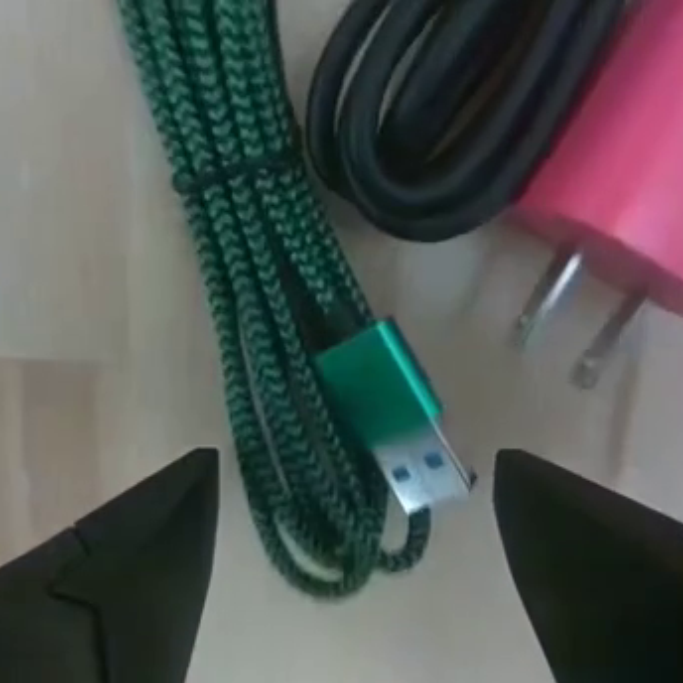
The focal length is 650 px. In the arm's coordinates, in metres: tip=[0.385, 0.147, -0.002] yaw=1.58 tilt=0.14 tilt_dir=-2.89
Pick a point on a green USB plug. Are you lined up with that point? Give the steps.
Green USB plug: pixel (394, 413)
Going straight down, the gripper lands at: (361, 470)
Error right in the picture ~ 0.004 m
Error up in the picture ~ 0.013 m
Picture right, in the arm's axes = (cos(yaw), sin(yaw)) = (cos(1.58), sin(1.58)) = (-0.009, 1.000)
Picture up, in the arm's axes = (-sin(yaw), cos(yaw)) = (-1.000, -0.009)
Move = error right * picture right + error up * picture up = 0.004 * (-0.009, 1.000) + 0.013 * (-1.000, -0.009) = (-0.013, 0.004) m
New position = tip + move = (0.385, 0.147) + (-0.013, 0.004) = (0.372, 0.151) m
Length of the move = sqrt((-0.013)**2 + 0.004**2) = 0.014 m
Lined up (within 0.02 m)? 0.014 < 0.02, so yes
